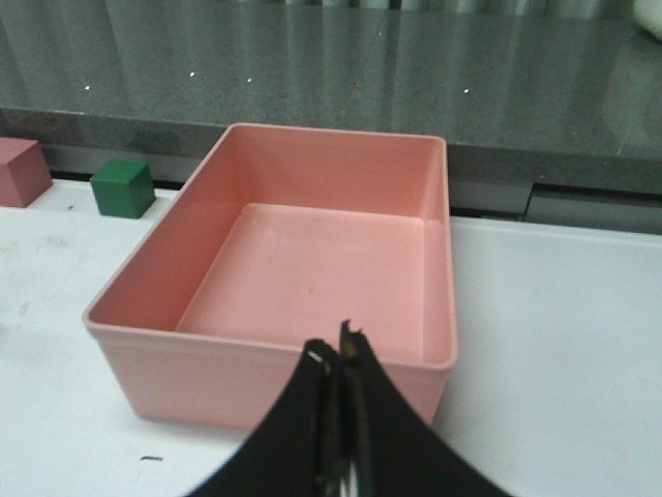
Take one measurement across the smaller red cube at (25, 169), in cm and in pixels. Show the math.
True size ≈ 8.0 cm
Opposite edges: (25, 140), (25, 206)
Size in pixels = 206 - 140 = 66 px
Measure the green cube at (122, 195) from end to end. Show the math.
True size ≈ 6.6 cm
Opposite edges: (122, 161), (122, 216)
Size in pixels = 216 - 161 = 55 px
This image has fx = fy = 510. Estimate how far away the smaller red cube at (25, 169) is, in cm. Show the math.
Depth = focal length * true size / size in pixels = 510 * 8.0 / 66 = 61.8 cm
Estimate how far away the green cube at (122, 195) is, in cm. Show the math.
Depth = focal length * true size / size in pixels = 510 * 6.6 / 55 = 61.2 cm
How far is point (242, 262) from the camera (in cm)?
53.1
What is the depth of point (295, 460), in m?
0.07
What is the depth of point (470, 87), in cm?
68.8
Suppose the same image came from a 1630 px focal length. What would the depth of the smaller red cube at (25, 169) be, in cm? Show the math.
Depth = focal length * true size / size in pixels = 1630 * 8.0 / 66 = 197.6 cm
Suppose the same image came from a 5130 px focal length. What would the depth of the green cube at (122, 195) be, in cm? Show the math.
Depth = focal length * true size / size in pixels = 5130 * 6.6 / 55 = 615.6 cm
